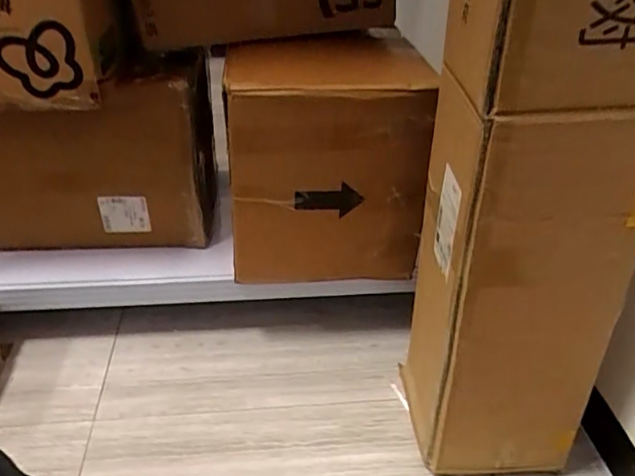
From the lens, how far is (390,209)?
846 mm

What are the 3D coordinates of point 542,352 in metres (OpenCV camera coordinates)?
(0.278, 0.142, 0.665)

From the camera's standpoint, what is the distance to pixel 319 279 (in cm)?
91.1

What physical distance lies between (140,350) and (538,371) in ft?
2.164

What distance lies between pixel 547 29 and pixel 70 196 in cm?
77.6

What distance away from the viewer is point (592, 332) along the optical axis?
2.122 feet

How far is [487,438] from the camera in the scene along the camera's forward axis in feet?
2.405

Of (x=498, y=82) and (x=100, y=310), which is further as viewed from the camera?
(x=100, y=310)

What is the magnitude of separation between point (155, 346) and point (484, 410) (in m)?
0.580

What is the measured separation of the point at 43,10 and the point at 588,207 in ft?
2.188

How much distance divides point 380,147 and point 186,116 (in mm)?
306

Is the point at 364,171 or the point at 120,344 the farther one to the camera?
the point at 120,344

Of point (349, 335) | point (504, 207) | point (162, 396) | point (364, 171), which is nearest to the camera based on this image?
point (504, 207)

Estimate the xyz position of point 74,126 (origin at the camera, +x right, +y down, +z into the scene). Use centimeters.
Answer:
(-37.3, -17.2, 82.8)

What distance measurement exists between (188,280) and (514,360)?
540mm

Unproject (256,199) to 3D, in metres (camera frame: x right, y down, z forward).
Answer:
(-0.093, -0.059, 0.830)

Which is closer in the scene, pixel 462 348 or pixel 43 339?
pixel 462 348

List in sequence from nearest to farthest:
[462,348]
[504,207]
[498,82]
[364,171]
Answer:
[498,82] → [504,207] → [462,348] → [364,171]

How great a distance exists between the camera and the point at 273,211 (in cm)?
83.6

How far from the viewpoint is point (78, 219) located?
943 millimetres

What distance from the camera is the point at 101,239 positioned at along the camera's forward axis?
969 millimetres

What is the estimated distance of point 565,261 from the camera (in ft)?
1.941

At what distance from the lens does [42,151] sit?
2.844 ft
